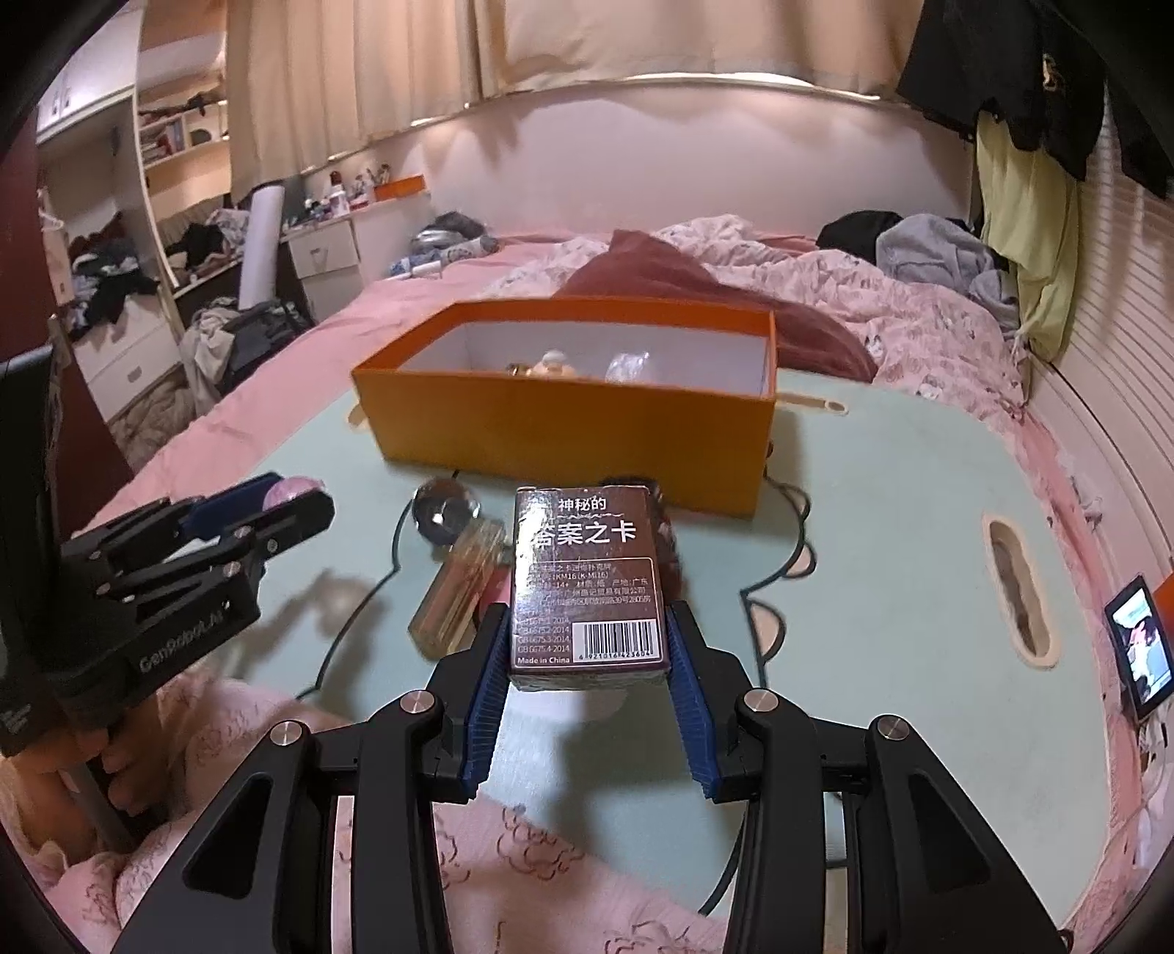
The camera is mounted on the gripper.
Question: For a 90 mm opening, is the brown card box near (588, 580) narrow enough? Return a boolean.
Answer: true

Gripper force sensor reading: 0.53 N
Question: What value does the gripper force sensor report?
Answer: 0.53 N.

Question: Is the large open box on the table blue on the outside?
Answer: No, the outside of the large open box is orange, not blue.

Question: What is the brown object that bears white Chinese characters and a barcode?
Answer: It is a small box of cards.

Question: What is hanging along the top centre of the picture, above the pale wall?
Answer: Beige curtains.

